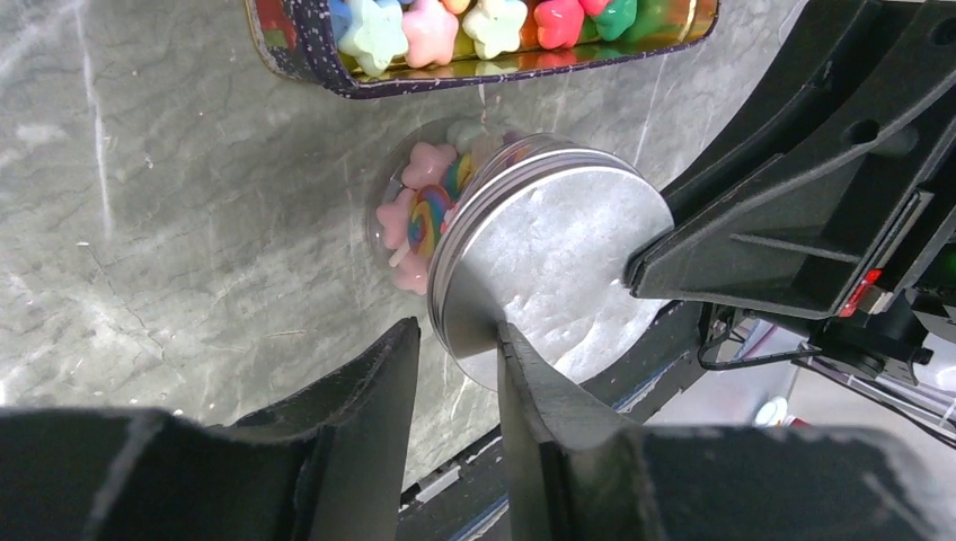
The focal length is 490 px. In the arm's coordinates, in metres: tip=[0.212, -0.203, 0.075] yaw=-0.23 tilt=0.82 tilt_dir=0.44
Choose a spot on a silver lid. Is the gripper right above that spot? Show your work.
Silver lid: pixel (552, 222)
Spot straight below the gripper: (456, 330)
Offset right in the picture ≈ 0.022 m
Offset up in the picture ≈ 0.035 m
Picture right, in the arm's axes = (cos(yaw), sin(yaw)) = (cos(-0.23), sin(-0.23)) = (0.974, -0.228)
Picture up, in the arm's axes = (-sin(yaw), cos(yaw)) = (0.228, 0.974)
Move = offset right × picture right + offset up × picture up = 0.022 × (0.974, -0.228) + 0.035 × (0.228, 0.974) = (0.029, 0.029) m
Goal = tip + move = (0.212, -0.203) + (0.029, 0.029) = (0.241, -0.174) m
Distance to move = √(0.029² + 0.029²) = 0.041 m
Lined up (within 0.02 m)? 0.041 ≥ 0.02, so no
